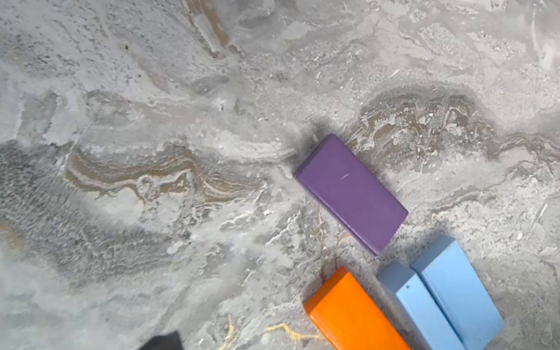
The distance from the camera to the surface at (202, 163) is 220 mm.
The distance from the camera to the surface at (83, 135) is 213 mm.
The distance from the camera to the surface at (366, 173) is 216 mm.
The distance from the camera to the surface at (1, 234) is 211 mm.
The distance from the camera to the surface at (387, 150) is 233 mm.
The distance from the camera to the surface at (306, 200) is 227 mm.
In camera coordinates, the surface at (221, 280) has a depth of 223 mm.
